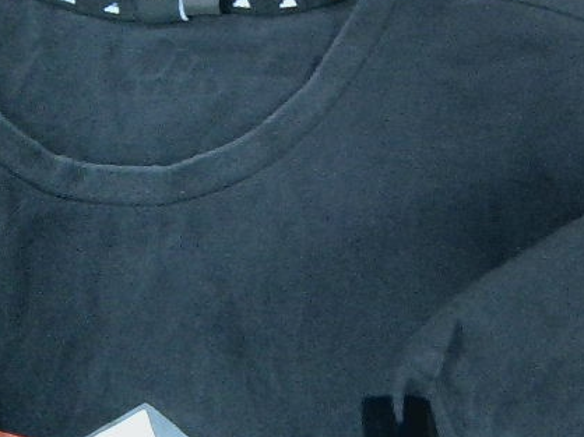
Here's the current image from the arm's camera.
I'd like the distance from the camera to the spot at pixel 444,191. Approximately 252 mm.
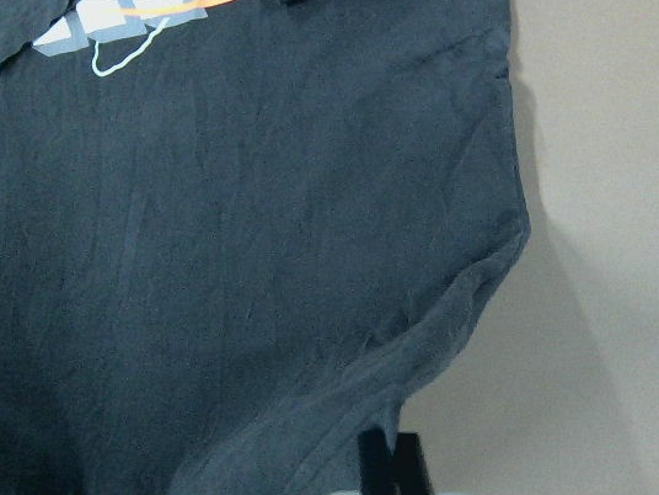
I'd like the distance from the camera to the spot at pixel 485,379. Approximately 306 mm.
